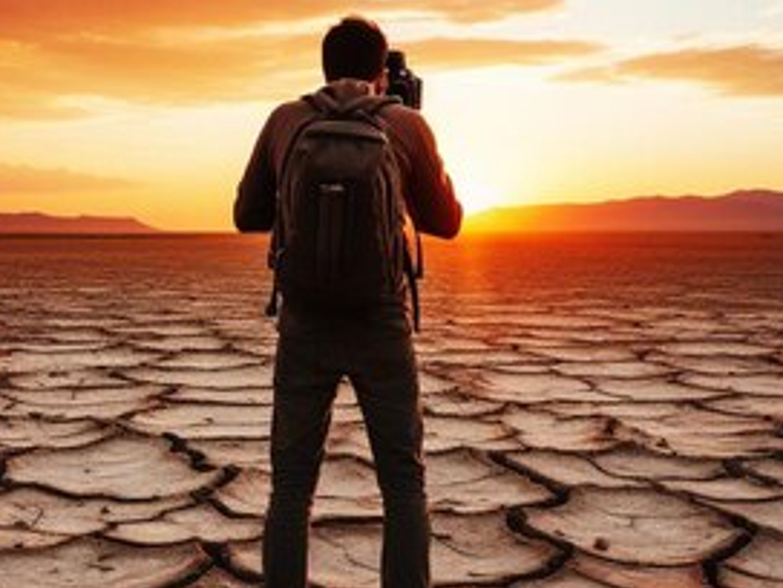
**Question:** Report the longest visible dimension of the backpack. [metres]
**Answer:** 0.51 metres

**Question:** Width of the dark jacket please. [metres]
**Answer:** 0.51 metres

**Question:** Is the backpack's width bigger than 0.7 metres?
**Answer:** No

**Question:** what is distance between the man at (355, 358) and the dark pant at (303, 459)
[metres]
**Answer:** 0.32 metres

